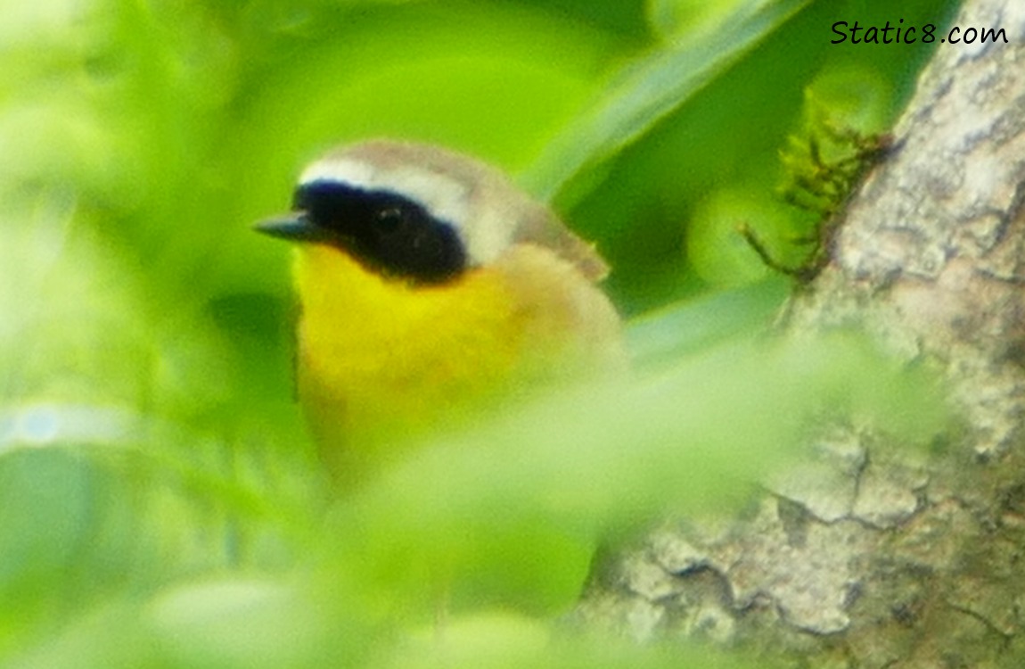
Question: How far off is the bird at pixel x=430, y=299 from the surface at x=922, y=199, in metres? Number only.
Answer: 0.126

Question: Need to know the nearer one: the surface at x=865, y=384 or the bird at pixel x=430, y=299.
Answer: surface at x=865, y=384

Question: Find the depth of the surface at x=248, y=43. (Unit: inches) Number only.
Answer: 11.1

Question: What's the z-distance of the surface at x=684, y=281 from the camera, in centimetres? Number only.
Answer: 28.0

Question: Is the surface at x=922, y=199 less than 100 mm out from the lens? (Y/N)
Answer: N

